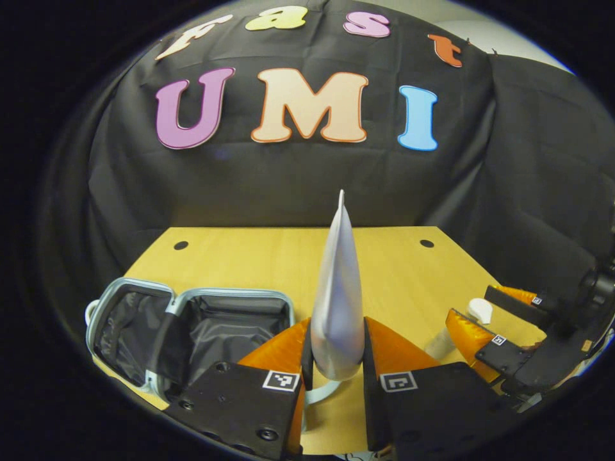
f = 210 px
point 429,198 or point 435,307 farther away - point 429,198
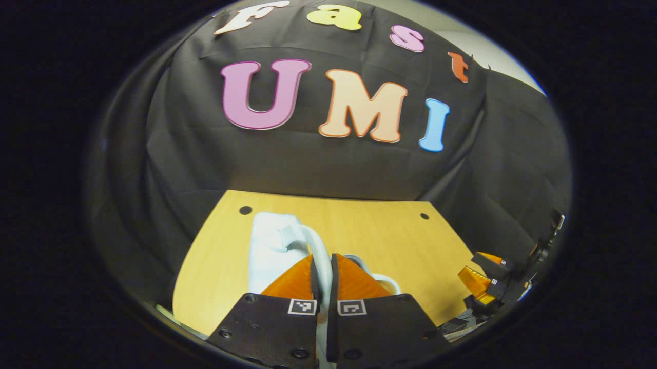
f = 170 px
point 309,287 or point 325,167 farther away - point 325,167
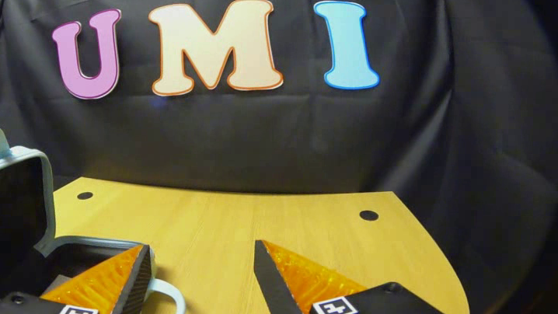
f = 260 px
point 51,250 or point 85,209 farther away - point 85,209
